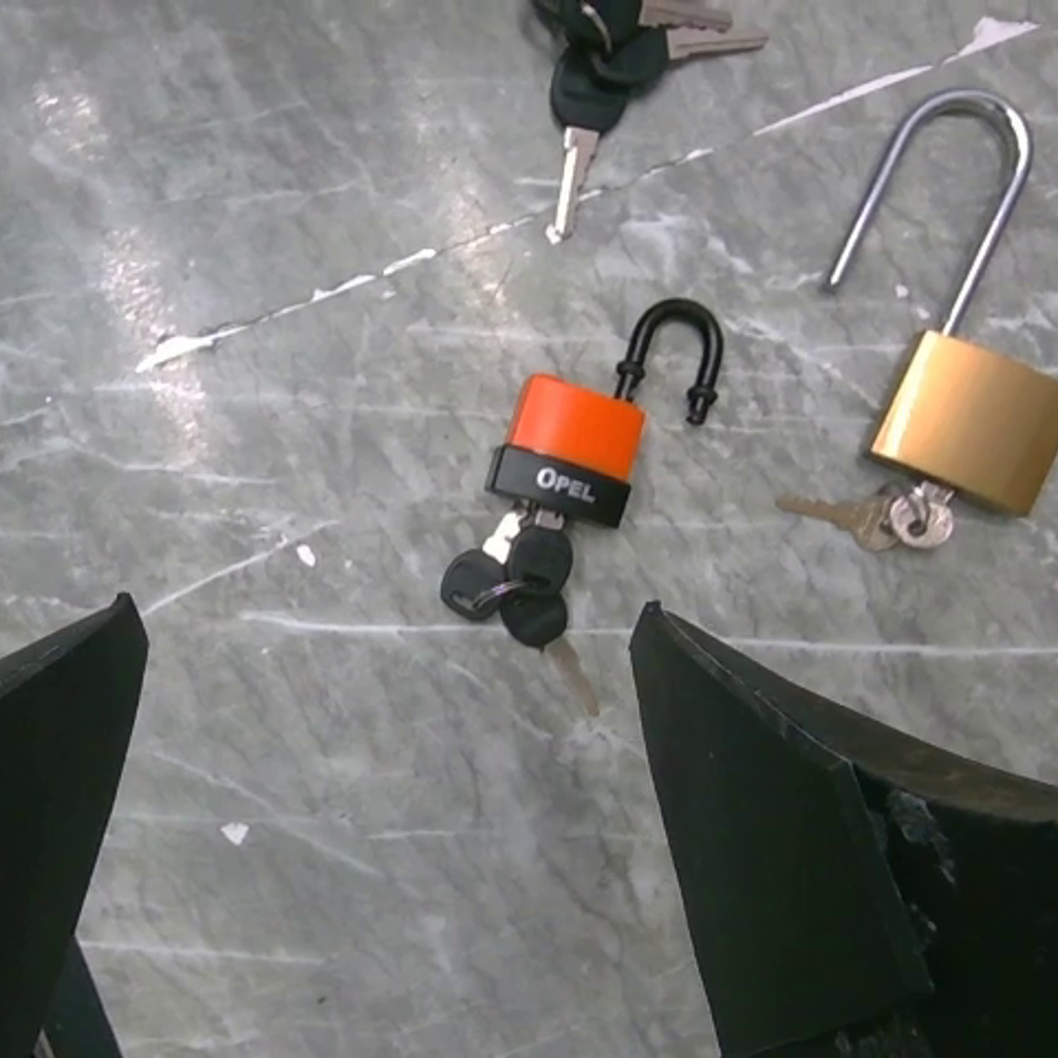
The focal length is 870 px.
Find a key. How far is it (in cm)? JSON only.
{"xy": [538, 618], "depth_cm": 30.1}
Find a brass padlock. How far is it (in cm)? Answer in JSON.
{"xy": [975, 419], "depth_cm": 28.3}
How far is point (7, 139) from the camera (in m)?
0.310
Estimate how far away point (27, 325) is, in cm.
31.3
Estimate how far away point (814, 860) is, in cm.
8.2
